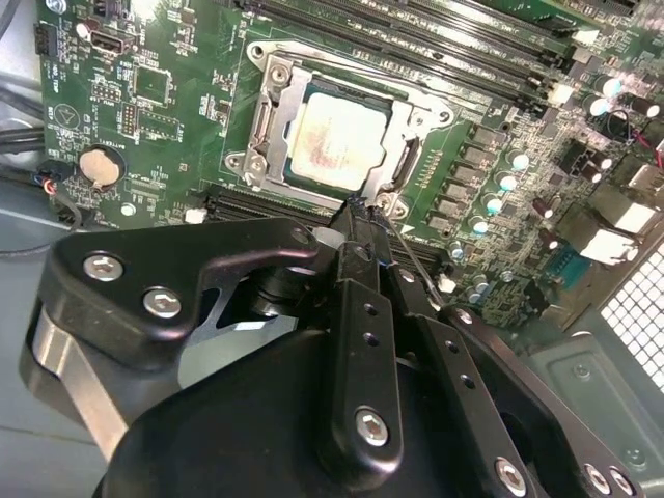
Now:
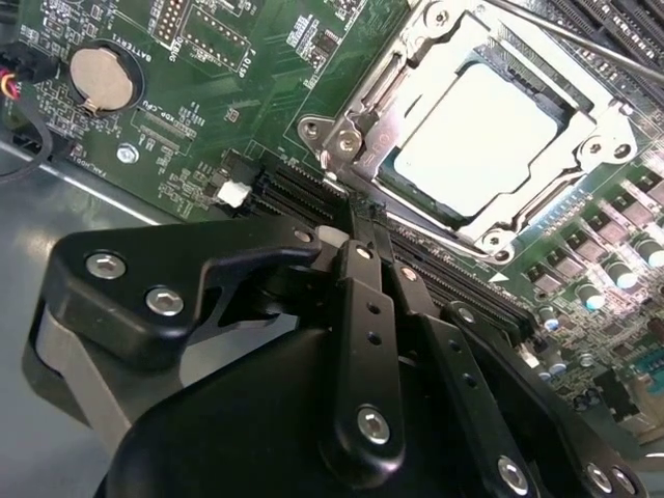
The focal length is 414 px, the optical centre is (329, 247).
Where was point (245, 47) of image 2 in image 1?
[176, 124]
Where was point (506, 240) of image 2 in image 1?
[393, 199]
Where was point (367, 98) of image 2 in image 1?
[257, 133]
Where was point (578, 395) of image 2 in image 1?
[518, 308]
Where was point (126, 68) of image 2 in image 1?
[111, 157]
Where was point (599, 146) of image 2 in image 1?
[421, 119]
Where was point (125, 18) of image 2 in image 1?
[103, 128]
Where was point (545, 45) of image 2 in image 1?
[356, 68]
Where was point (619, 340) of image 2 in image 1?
[525, 254]
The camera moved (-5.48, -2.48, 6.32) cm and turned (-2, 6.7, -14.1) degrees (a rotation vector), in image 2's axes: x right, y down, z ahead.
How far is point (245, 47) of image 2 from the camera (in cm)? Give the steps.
In image 1: (176, 124)
Lens distortion: small
Corrected for the turn = (176, 124) rotated by (2, -6.7, 14.1) degrees = (156, 60)
Parallax in x = 156 - 245 = -89 px
Pixels from centre = 156 - 329 = -173 px
Depth = (focal length * move right - pixels from centre * move ahead) / parallax = (414 * (-5.48) - (-173) * 6.32) / (-89) = (-2268.72 - (-1093.36)) / (-89) = -1175.36 / (-89) = 13.2 cm
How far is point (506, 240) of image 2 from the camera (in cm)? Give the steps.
In image 1: (393, 199)
Lens distortion: small
Corrected for the turn = (393, 199) rotated by (2, -6.7, 14.1) degrees = (356, 196)
Parallax in x = 356 - 506 = -150 px
Pixels from centre = 356 - 329 = 27 px
Depth = (focal length * move right - pixels from centre * move ahead) / parallax = (414 * (-5.48) - 27 * 6.32) / (-150) = (-2268.72 - 170.64) / (-150) = -2439.36 / (-150) = 16.3 cm
